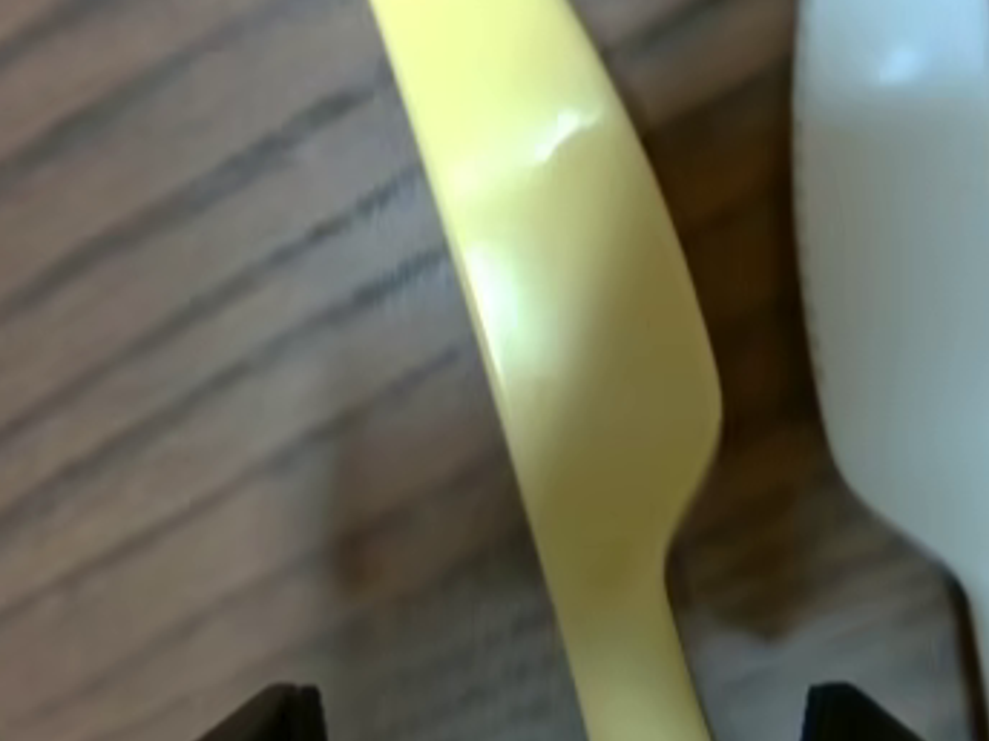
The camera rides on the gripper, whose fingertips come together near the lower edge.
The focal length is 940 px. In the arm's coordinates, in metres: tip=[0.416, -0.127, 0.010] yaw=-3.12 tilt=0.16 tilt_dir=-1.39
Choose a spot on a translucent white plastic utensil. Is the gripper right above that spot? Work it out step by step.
Translucent white plastic utensil: pixel (918, 257)
Where the gripper would land: (551, 646)
Offset right in the image ≈ 0.037 m
Offset up in the image ≈ 0.046 m
Image right, in the arm's axes = (cos(yaw), sin(yaw)) = (cos(-3.12), sin(-3.12)) = (-1.000, -0.022)
Image up, in the arm's axes = (-sin(yaw), cos(yaw)) = (0.022, -1.000)
Move = offset right × image right + offset up × image up = 0.037 × (-1.000, -0.022) + 0.046 × (0.022, -1.000) = (-0.036, -0.047) m
Target = tip + move = (0.416, -0.127) + (-0.036, -0.047) = (0.380, -0.174) m
Distance to move = √((-0.036)² + (-0.047)²) = 0.059 m
Lined up (within 0.02 m)? 0.059 ≥ 0.02, so no
